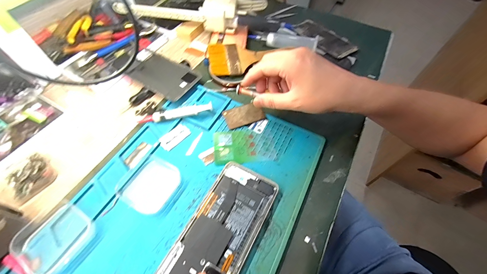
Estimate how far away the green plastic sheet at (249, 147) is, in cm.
31.1
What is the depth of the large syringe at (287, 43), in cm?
42.8
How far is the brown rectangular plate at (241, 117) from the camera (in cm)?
33.9
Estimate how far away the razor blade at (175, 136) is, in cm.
31.9
